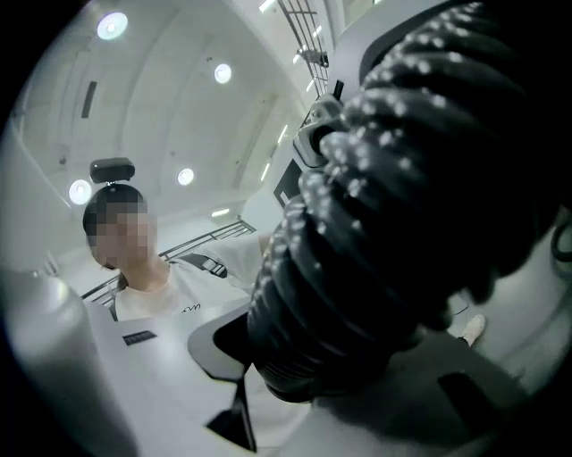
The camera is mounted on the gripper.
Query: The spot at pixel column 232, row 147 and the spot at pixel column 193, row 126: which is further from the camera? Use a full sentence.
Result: Checking the spot at pixel column 232, row 147 against the spot at pixel column 193, row 126, the farther from the camera turns out to be the spot at pixel column 232, row 147.
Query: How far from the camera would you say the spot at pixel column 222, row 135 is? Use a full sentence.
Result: Relative to the camera, the spot at pixel column 222, row 135 sits at a depth of 4.19 metres.
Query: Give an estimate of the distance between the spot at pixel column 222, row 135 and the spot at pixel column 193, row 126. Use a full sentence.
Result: As the crow flies, the spot at pixel column 222, row 135 to the spot at pixel column 193, row 126 is 1.25 metres.
